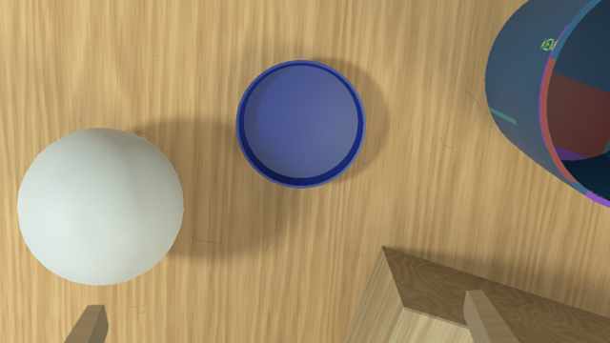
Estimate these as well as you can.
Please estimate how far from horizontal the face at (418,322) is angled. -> 0°
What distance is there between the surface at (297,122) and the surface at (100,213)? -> 99mm
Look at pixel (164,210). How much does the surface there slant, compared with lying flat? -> 63°
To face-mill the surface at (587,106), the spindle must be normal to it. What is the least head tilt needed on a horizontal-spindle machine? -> 90°
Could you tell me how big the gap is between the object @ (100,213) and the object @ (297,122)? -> 31mm
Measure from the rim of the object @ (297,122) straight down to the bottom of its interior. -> 8mm
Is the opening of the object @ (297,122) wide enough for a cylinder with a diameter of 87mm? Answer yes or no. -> no
